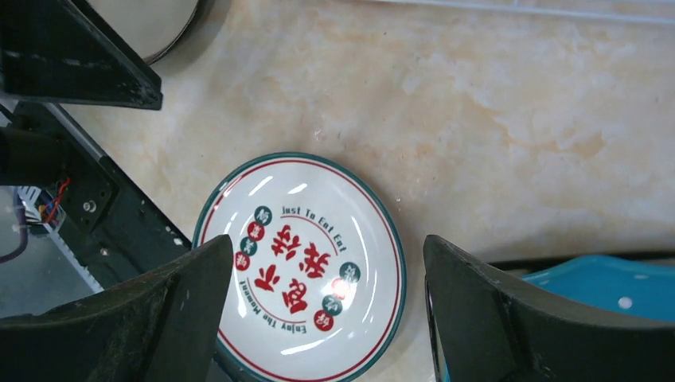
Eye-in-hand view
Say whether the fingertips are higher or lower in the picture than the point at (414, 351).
Higher
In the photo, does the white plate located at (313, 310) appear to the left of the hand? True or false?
True
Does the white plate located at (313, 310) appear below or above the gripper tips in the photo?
Below
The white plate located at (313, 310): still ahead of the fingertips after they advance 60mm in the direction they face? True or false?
False
